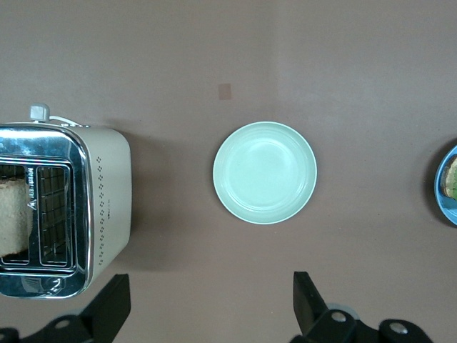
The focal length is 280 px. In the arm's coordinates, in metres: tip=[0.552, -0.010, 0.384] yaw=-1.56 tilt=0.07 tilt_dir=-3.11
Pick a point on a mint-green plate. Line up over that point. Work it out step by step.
Mint-green plate: pixel (265, 169)
Spot straight below the gripper: (225, 176)
Gap right in the picture ≈ 0.080 m
Gap up in the picture ≈ 0.010 m
Picture right, in the arm's axes = (cos(yaw), sin(yaw)) = (cos(-1.56), sin(-1.56)) = (0.011, -1.000)
Picture up, in the arm's axes = (-sin(yaw), cos(yaw)) = (1.000, 0.011)
Move = gap right · picture right + gap up · picture up = 0.080 · (0.011, -1.000) + 0.010 · (1.000, 0.011) = (0.011, -0.080) m
New position = tip + move = (0.552, -0.010) + (0.011, -0.080) = (0.563, -0.090) m
Distance to move = √(0.011² + (-0.080)²) = 0.081 m
Lined up before the move (within 0.02 m)? 0.081 ≥ 0.02, so no
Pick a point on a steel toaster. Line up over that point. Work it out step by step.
Steel toaster: pixel (66, 173)
Spot straight below the gripper: (225, 176)
Gap right in the picture ≈ -0.207 m
Gap up in the picture ≈ 0.036 m
Picture right, in the arm's axes = (cos(yaw), sin(yaw)) = (cos(-1.56), sin(-1.56)) = (0.011, -1.000)
Picture up, in the arm's axes = (-sin(yaw), cos(yaw)) = (1.000, 0.011)
Move = gap right · picture right + gap up · picture up = -0.207 · (0.011, -1.000) + 0.036 · (1.000, 0.011) = (0.034, 0.207) m
New position = tip + move = (0.552, -0.010) + (0.034, 0.207) = (0.586, 0.197) m
Distance to move = √(0.034² + 0.207²) = 0.210 m
Lined up before the move (within 0.02 m)? 0.210 ≥ 0.02, so no
